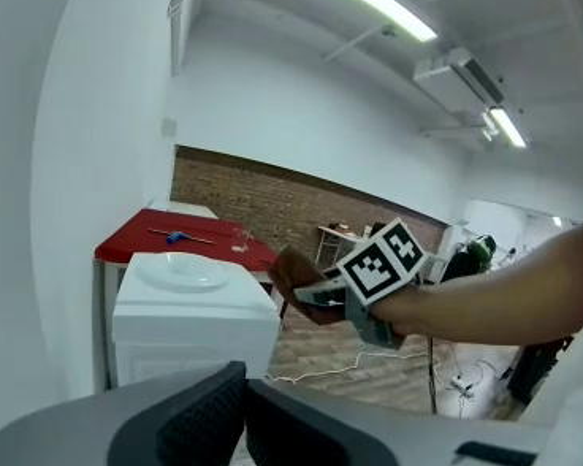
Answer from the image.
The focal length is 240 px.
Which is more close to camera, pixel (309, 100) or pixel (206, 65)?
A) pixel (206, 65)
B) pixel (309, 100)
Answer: A
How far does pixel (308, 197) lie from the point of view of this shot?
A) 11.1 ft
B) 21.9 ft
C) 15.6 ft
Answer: A
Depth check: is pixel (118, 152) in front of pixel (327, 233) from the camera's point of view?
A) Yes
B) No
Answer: A
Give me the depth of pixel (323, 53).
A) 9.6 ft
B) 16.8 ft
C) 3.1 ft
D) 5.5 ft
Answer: A
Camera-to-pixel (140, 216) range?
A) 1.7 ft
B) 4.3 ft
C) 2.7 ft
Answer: B
